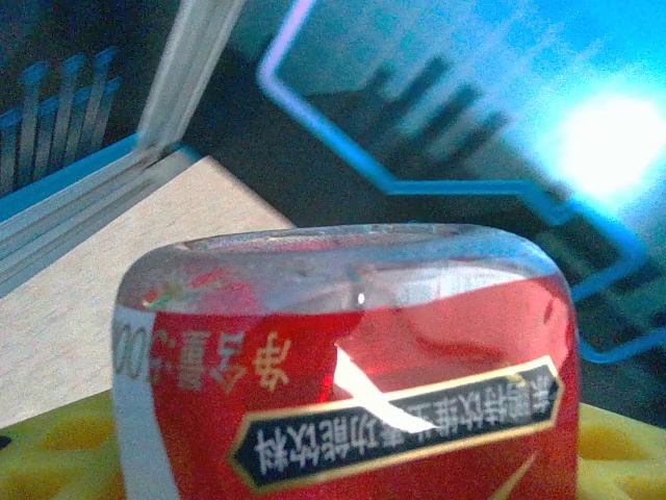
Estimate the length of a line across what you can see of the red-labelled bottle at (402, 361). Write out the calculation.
Physical size ≈ 6.9 cm
Endpoints: (113, 361), (577, 361)
Size in pixels = 577 − 113 = 464 px
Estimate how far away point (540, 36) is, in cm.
37.7
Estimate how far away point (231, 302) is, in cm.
5.4
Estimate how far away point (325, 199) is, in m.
0.546
